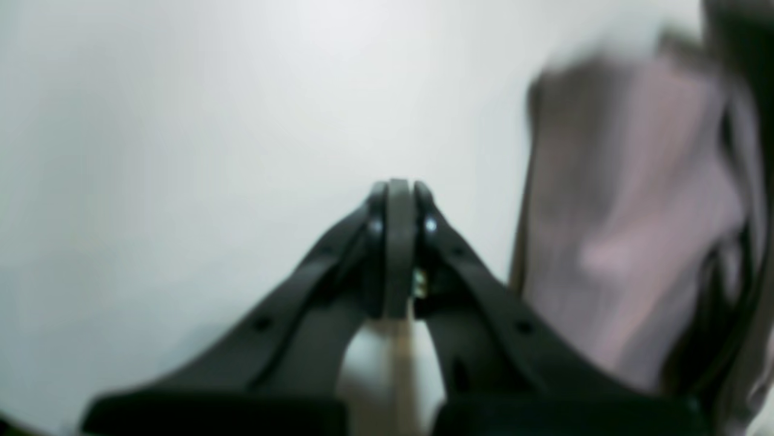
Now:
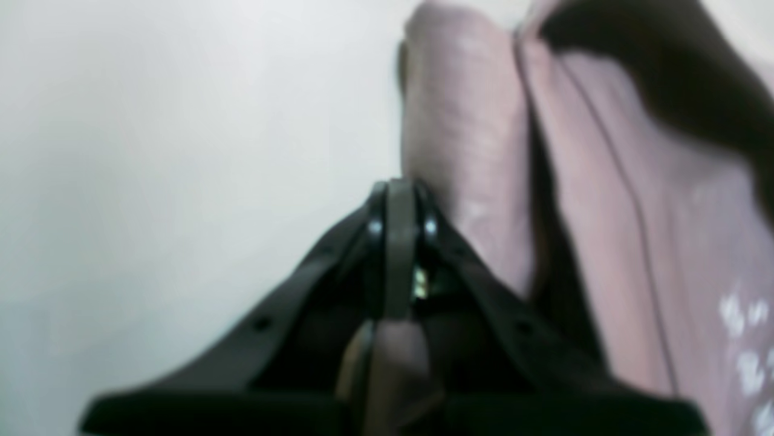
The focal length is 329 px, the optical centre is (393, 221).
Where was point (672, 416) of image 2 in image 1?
on the gripper
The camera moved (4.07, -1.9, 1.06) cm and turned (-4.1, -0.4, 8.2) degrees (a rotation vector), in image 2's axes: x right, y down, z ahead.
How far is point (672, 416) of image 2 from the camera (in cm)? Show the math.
In image 1: it moves with the camera, so can't triangulate
Estimated depth: about 4.2 cm
